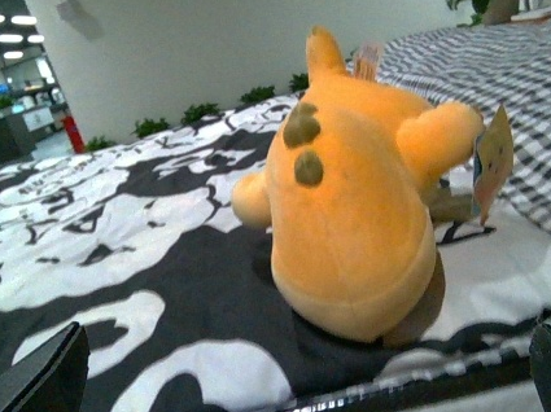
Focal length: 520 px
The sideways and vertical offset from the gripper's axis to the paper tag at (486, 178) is 146 millimetres to the right and 78 millimetres down.
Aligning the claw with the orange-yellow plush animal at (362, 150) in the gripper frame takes 46 millimetres to the right and 35 millimetres down.
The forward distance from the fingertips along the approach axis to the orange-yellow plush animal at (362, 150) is 192 millimetres.
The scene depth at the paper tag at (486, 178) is 356 millimetres.
